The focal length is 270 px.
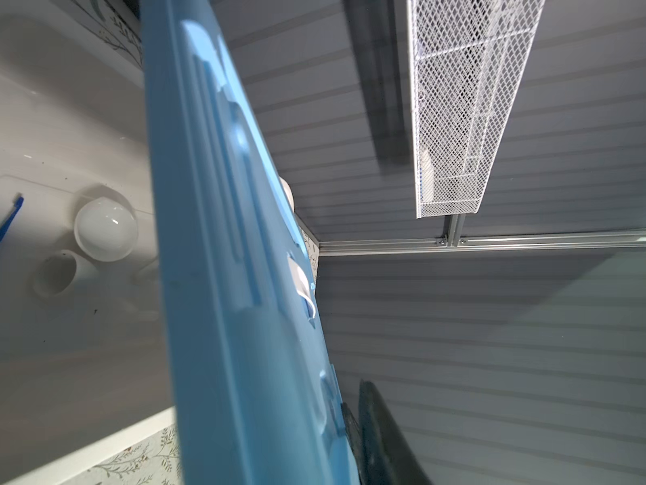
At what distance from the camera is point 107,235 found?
31.9 cm

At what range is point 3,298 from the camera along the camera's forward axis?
241 millimetres

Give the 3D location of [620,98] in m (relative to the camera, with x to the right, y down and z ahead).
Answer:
(0.452, -0.204, 0.417)

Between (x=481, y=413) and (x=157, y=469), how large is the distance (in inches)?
29.13

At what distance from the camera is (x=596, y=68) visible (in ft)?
1.261

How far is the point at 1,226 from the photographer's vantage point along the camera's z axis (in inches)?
9.43

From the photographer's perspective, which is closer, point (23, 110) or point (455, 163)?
point (23, 110)

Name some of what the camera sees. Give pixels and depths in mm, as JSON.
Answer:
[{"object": "white dish", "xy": [105, 229], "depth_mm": 318}]

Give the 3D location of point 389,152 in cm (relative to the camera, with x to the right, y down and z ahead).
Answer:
(14.0, -17.8, 57.9)

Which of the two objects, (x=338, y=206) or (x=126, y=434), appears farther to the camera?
(x=338, y=206)

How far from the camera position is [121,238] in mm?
335

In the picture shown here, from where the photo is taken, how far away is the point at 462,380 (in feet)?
2.488

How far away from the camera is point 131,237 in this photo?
1.138ft

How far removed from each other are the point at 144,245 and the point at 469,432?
2.775 ft

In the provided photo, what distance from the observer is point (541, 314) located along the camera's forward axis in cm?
75.3

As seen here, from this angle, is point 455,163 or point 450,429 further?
point 450,429

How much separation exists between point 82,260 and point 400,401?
804 millimetres

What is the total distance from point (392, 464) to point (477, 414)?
0.852 m
